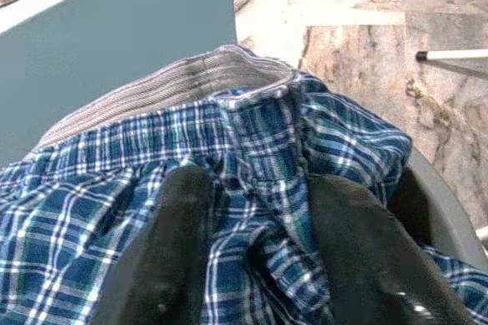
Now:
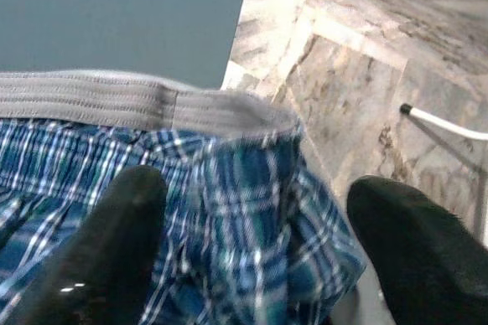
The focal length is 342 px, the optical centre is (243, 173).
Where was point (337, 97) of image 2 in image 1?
[350, 72]
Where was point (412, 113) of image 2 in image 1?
[429, 57]
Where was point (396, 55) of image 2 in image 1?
[392, 13]
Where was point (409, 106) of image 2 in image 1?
[424, 52]
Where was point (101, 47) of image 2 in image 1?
[131, 76]
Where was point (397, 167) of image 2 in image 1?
[435, 112]
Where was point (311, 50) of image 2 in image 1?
[310, 41]
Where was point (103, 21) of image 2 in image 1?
[126, 53]
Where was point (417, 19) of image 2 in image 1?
out of view
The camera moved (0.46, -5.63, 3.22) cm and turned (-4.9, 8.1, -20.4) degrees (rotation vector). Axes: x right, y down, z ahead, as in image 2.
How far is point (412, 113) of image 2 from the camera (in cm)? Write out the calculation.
Same point in image 1: (429, 57)
Lens distortion: small
Without the rotation = (429, 57) rotated by (4.9, -8.1, 20.4) degrees = (406, 95)
Parallax in y = 95 − 113 = -18 px
Pixels from centre = 95 − 173 = -78 px
Depth = (focal length × move down − pixels from centre × move ahead) / parallax = (342 × (-5.63) − (-78) × 3.22) / (-18) = (-1925.46 − (-251.16)) / (-18) = -1674.3 / (-18) = 93.0 cm
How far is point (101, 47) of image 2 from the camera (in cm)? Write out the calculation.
Same point in image 1: (131, 76)
Lens distortion: small
Without the rotation = (131, 76) rotated by (4.9, -8.1, 20.4) degrees = (122, -7)
Parallax in y = -7 − 47 = -54 px
Pixels from centre = -7 − 173 = -180 px
Depth = (focal length × move down − pixels from centre × move ahead) / parallax = (342 × (-5.63) − (-180) × 3.22) / (-54) = (-1925.46 − (-579.6)) / (-54) = -1345.86 / (-54) = 24.9 cm
